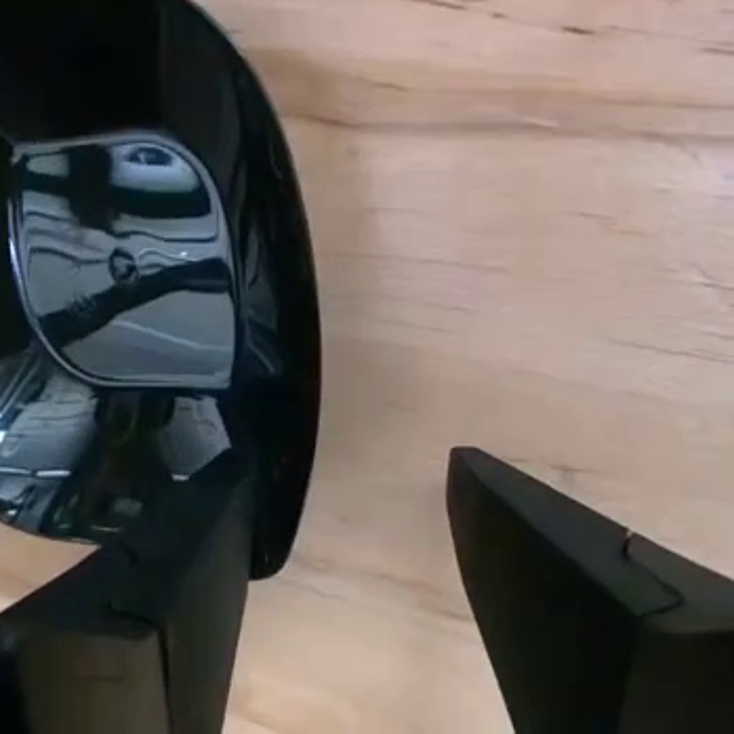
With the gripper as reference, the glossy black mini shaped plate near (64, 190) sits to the left.
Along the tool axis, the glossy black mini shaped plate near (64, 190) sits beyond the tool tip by 0.8 inches.
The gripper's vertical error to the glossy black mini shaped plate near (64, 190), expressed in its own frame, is 1.6 inches up.
